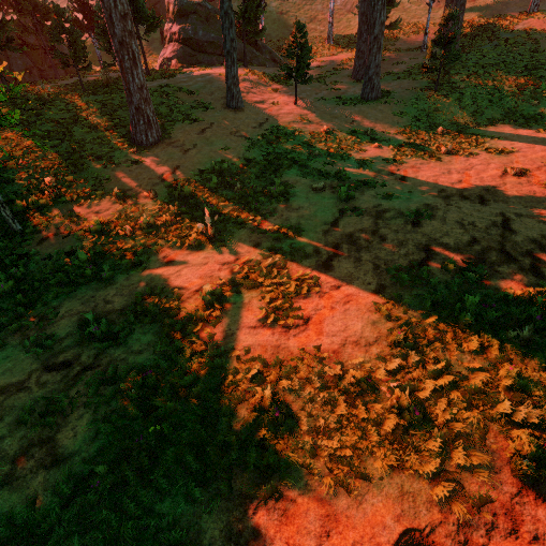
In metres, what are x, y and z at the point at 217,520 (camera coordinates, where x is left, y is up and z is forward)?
(0.70, -3.10, 4.04)

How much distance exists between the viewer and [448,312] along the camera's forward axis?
656 cm

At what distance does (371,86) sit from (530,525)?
2120 cm

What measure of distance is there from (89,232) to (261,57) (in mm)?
23319

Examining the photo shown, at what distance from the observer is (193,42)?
2574 cm

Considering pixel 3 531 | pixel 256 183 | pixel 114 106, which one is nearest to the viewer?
pixel 3 531

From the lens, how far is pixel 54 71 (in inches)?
968

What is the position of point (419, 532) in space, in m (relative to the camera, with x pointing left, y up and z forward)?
(-1.68, -2.99, 3.84)

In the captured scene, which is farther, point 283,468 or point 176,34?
point 176,34

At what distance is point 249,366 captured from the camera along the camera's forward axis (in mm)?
5900

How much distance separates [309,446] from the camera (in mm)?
4660

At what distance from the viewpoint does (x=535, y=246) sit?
8394mm

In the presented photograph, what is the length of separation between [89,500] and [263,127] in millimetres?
16438

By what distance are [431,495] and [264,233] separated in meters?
7.34

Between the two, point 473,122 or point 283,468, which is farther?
point 473,122

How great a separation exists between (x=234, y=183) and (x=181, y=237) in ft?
11.6

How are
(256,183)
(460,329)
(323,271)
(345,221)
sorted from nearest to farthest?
(460,329) → (323,271) → (345,221) → (256,183)

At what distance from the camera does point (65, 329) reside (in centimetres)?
733

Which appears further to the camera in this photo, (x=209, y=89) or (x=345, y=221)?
(x=209, y=89)

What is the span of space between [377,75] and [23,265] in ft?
64.7

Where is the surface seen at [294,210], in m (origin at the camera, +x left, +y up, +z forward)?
(-0.63, 1.90, 10.94)

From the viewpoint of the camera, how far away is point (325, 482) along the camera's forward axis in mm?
4281

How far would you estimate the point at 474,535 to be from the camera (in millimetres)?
3794
